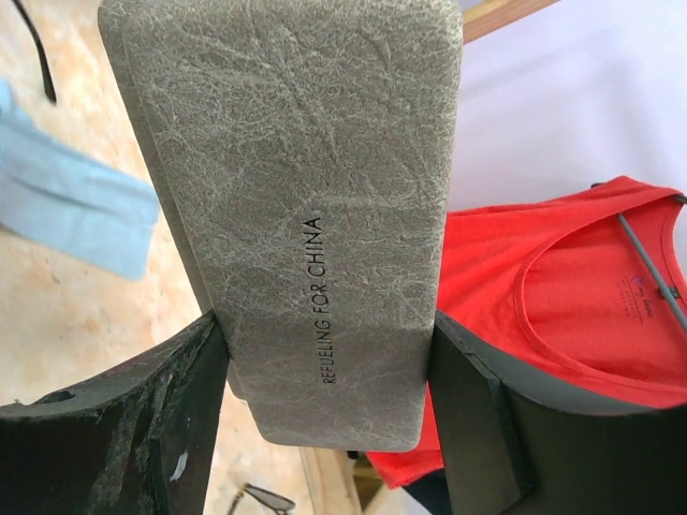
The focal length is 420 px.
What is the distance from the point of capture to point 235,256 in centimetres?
10.8

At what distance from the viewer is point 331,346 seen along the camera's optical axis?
0.13 m

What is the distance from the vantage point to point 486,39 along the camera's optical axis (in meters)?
0.68

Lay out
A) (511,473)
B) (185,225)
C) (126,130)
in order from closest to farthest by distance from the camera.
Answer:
(511,473)
(185,225)
(126,130)

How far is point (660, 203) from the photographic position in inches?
19.62

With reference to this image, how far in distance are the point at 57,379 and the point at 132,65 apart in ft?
0.91

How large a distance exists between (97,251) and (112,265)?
0.02 meters

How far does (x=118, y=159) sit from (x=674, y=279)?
54.4 centimetres

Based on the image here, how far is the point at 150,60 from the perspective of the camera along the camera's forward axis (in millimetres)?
79

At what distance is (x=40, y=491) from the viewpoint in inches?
2.18

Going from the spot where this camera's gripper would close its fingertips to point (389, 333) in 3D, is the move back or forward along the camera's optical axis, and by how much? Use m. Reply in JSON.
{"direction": "back", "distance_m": 0.028}

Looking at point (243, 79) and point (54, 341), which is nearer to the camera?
point (243, 79)

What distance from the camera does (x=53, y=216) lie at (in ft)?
1.00

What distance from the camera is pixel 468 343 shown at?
0.11 meters

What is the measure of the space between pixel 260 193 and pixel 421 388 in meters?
0.08

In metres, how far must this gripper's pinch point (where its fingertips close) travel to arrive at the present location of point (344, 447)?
0.06

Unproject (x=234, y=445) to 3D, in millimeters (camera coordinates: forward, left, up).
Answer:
(403, 105, -178)

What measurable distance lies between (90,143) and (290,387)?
316mm

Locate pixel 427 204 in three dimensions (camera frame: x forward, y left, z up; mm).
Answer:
(93, -19, 12)

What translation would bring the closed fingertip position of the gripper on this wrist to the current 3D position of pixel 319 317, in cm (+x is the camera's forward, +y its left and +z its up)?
(-3.0, 0.3, 0.4)

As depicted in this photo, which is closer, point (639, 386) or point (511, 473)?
point (511, 473)

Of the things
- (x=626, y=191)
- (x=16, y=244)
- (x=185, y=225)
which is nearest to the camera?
(x=185, y=225)

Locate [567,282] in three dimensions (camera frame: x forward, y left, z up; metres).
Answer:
(0.467, -0.250, -0.024)

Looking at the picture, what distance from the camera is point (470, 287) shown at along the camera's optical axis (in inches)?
19.62

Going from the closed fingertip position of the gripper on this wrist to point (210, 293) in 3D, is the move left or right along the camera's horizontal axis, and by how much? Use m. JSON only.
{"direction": "left", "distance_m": 0.033}
